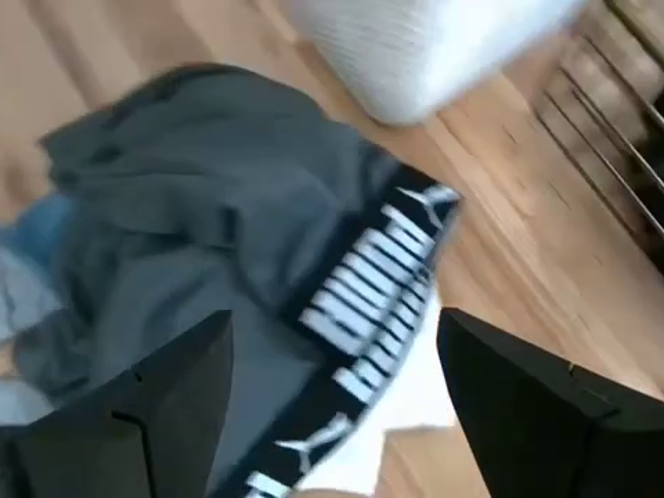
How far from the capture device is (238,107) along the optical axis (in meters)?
0.200

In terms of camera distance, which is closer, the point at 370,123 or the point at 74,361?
the point at 74,361

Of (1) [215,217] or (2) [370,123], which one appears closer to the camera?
(1) [215,217]

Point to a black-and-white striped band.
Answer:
(382, 277)

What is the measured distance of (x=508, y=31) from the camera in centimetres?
21.2

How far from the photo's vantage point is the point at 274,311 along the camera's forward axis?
0.176m

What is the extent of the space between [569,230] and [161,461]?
0.243m

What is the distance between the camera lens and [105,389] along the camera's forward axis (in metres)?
0.064

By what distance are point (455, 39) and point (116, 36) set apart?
233 millimetres

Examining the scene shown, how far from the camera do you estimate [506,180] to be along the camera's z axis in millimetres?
255

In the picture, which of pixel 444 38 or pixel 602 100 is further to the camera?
pixel 602 100

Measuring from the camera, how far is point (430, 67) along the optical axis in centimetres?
19.1

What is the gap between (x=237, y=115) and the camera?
0.645 feet

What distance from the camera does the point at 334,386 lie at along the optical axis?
185 mm

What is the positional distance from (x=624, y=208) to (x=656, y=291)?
4.5 cm

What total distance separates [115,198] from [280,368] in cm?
9.7

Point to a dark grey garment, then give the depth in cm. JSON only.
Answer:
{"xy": [195, 194], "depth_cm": 16.8}

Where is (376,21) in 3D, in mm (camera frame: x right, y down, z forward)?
(16, -84, 166)

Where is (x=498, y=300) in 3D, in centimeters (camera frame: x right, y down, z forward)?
(8.8, 2.8, 24.5)
